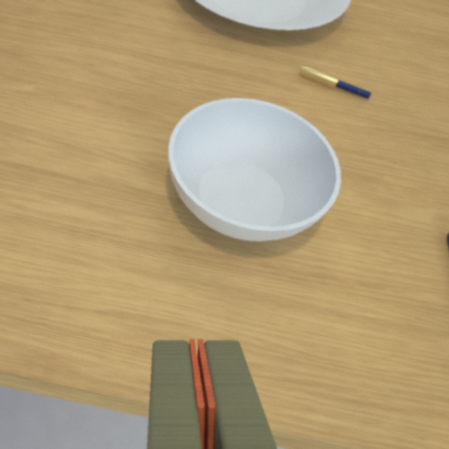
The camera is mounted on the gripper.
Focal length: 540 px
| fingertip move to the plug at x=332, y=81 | right by 132 mm; up by 114 mm; forward by 311 mm |
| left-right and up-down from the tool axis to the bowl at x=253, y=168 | right by 55 mm; up by 46 mm |
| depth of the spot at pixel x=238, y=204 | 372 mm |
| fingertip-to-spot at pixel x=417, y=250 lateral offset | right by 165 mm |
